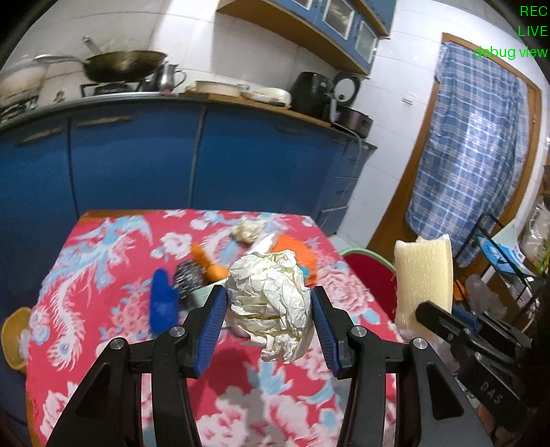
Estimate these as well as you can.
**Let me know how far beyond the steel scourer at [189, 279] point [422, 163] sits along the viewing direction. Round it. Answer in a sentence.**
Measured from the camera, point [422, 163] sits behind the steel scourer at [189, 279] by 81 cm.

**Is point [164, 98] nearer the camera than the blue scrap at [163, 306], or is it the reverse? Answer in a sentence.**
In the depth comparison of point [164, 98] and the blue scrap at [163, 306], the closer one is the blue scrap at [163, 306].

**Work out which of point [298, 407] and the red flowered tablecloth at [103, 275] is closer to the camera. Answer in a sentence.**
Between point [298, 407] and the red flowered tablecloth at [103, 275], the lens is nearest to point [298, 407].

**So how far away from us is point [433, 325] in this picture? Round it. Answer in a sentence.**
From the look of it, point [433, 325] is 11 cm from the camera.

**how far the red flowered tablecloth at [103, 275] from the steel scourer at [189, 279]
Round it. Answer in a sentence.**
Taking depth into account, the red flowered tablecloth at [103, 275] and the steel scourer at [189, 279] are 15 cm apart.

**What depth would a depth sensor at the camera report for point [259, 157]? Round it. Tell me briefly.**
The photo places point [259, 157] at a depth of 75 cm.

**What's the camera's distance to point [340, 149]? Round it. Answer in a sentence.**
Relative to the camera, point [340, 149] sits at a depth of 106 cm.

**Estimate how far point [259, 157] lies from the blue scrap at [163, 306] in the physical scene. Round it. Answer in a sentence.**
The blue scrap at [163, 306] and point [259, 157] sit about 66 cm from each other.

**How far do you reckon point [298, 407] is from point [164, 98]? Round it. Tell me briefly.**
The 3D distance between point [298, 407] and point [164, 98] comes to 65 cm.

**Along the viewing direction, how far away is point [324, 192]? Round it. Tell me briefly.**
The camera sees point [324, 192] at a depth of 121 cm.

